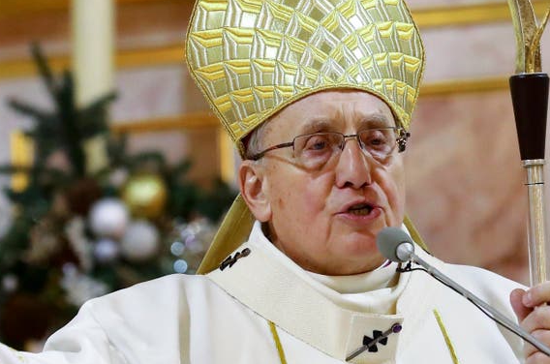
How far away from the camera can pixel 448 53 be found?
1330 cm

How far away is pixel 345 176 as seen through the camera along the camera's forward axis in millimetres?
7112

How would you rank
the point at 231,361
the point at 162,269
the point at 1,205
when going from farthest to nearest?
the point at 1,205 > the point at 162,269 > the point at 231,361

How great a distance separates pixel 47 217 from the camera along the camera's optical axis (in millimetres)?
12434

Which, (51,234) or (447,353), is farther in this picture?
(51,234)

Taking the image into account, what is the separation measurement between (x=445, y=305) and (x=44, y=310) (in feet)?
14.8

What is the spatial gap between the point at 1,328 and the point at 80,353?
5.29 meters

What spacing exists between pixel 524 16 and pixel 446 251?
22.2 ft

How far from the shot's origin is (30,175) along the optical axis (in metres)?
12.7

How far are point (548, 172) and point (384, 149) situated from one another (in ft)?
18.0

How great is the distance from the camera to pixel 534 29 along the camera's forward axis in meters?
6.45

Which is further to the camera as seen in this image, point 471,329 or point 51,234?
point 51,234

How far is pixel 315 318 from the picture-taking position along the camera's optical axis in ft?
23.6

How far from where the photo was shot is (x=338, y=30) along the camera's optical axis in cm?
747

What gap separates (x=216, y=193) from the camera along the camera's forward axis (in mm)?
12645

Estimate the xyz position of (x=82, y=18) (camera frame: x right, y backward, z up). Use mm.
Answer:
(-680, -13594, 578)

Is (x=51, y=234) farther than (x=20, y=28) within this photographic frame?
No

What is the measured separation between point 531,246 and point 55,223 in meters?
6.27

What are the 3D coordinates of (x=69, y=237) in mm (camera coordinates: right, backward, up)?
(-663, -12370, -179)

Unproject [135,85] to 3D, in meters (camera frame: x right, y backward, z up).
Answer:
(-0.53, -14.62, 0.37)

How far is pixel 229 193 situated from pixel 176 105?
1.87 meters

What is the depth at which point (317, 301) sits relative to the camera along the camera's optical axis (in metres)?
7.19

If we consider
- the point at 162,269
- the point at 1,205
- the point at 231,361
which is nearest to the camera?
the point at 231,361
